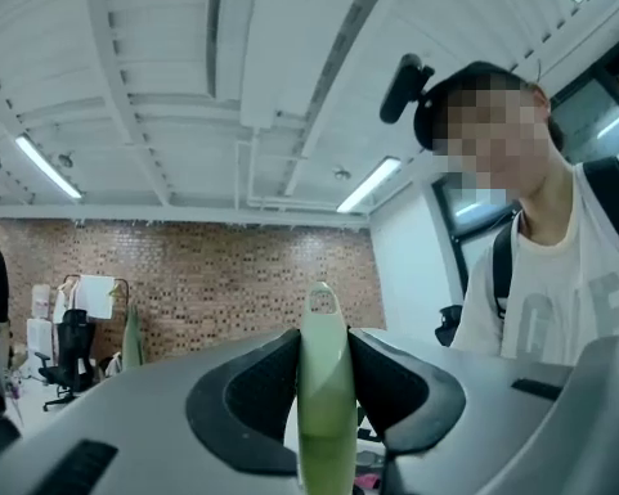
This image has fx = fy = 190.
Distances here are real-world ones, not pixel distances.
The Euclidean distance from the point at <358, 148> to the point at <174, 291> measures 297 cm.
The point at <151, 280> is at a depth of 223 cm.
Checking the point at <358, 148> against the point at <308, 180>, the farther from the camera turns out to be the point at <308, 180>.
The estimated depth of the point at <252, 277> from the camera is 270 cm.
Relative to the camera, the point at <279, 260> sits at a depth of 290 cm.
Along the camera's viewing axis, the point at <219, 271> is 258 cm out.
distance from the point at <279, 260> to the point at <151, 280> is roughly 183 cm
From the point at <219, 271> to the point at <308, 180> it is 178 cm.
